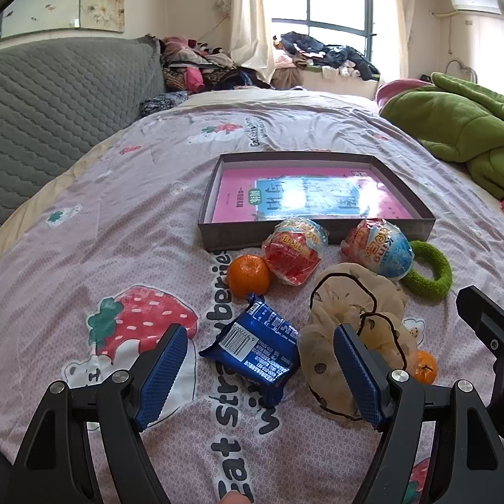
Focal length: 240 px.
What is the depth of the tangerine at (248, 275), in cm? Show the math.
Physical size ≈ 4.3 cm
Endpoints: (224, 282), (270, 270)
Size in the image = sqrt((270 - 224)^2 + (282 - 270)^2) = 48 px
Depth = focal length * physical size / size in the image = 240 * 4.3 / 48 = 21.5 cm
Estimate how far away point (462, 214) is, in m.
0.323
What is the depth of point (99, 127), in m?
0.716
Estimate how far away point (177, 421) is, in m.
0.140
